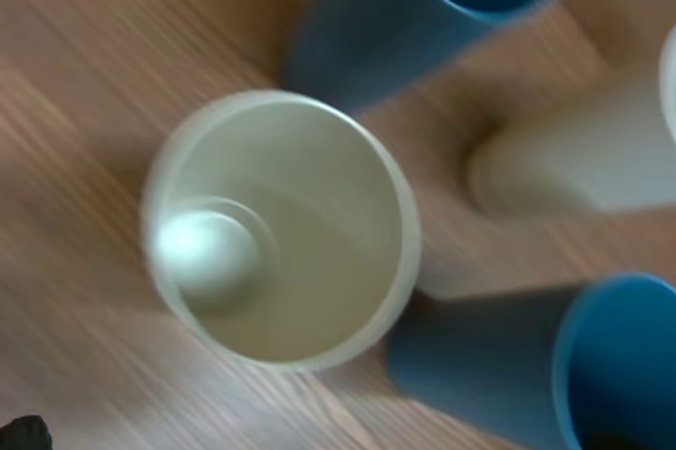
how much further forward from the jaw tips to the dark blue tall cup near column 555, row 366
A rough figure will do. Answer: About 10 centimetres, forward only.
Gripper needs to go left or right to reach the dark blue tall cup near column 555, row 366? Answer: For the dark blue tall cup near column 555, row 366, it's right.
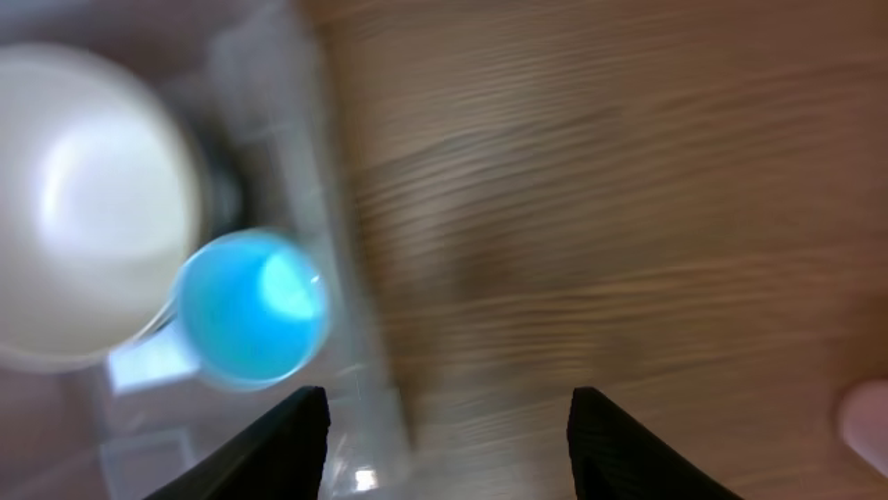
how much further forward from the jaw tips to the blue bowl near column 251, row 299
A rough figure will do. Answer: About 16 centimetres, forward only.
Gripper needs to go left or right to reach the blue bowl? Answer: For the blue bowl, it's left.
